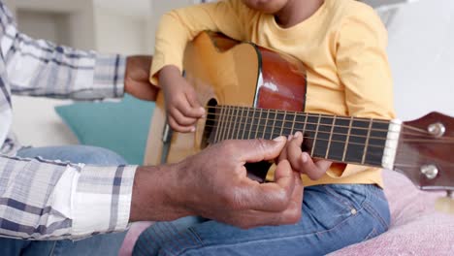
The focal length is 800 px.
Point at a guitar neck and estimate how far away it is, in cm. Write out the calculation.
Location: (314, 133)
Edges: (208, 117), (396, 144)
Size in pixels = sqrt((396 - 208)^2 + (144 - 117)^2) = 190 px
True size ≈ 22.1 cm
Depth = focal length * true size / size in pixels = 800 * 22.1 / 190 = 93.1 cm
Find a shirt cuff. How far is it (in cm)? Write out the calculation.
Location: (102, 200)
Edges: (81, 237), (120, 166)
Size in pixels = sqrt((120 - 81)^2 + (237 - 166)^2) = 81 px
True size ≈ 9.5 cm
Depth = focal length * true size / size in pixels = 800 * 9.5 / 81 = 93.8 cm
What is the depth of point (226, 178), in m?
0.887
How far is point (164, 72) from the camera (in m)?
1.362
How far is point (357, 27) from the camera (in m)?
1.115
